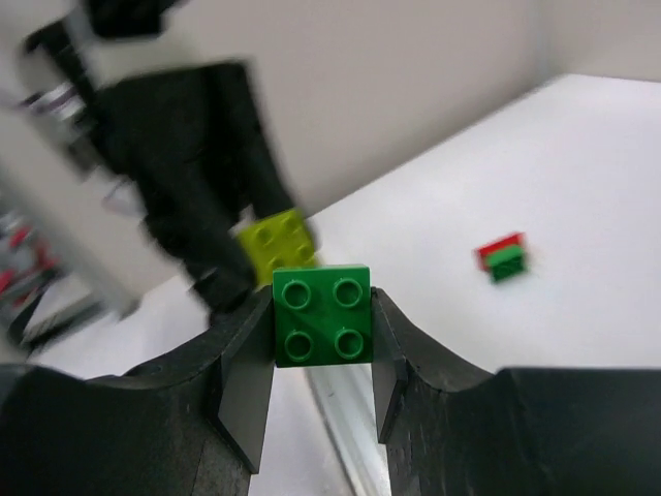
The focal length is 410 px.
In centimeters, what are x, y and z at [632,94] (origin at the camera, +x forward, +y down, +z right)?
(71.9, -27.0, 52.6)

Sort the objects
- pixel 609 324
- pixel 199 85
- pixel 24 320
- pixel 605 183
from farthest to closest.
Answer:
pixel 24 320 → pixel 605 183 → pixel 609 324 → pixel 199 85

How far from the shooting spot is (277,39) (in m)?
0.732

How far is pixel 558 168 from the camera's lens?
635mm

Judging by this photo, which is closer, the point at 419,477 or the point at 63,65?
the point at 419,477

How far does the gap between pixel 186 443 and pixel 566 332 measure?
44.3 cm

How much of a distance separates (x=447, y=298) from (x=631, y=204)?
0.267 metres

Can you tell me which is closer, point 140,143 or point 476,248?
point 140,143

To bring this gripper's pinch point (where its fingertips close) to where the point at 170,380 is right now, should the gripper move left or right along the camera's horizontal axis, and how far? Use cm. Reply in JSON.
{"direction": "left", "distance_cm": 2.2}

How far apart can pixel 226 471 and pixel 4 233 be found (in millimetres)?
1643

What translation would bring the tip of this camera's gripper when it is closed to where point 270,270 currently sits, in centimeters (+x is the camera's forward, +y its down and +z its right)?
(4.9, -0.7, -2.8)

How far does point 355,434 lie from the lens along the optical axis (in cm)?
43.1

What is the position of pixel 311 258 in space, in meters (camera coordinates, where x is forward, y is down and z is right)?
(0.212, 0.007, -0.015)

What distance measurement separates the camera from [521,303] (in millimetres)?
468

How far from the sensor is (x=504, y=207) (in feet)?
2.010

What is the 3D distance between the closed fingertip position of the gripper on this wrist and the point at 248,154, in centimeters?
12.1

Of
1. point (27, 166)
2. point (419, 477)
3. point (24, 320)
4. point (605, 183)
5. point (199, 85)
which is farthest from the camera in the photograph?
point (24, 320)

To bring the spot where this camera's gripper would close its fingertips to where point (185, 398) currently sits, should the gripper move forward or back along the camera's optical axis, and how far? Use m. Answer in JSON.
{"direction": "back", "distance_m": 0.088}

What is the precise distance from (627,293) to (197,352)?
1.556ft

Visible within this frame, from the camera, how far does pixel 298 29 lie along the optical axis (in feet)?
2.419

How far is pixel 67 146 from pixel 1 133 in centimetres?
23.7

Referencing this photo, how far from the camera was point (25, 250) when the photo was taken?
53.99 inches

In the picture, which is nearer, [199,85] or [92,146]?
[199,85]

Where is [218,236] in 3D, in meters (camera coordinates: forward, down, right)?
(0.202, -0.004, -0.060)

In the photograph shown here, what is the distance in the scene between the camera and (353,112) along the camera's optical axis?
834 millimetres

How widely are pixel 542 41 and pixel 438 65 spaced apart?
0.269m

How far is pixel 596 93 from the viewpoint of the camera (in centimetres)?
76.9
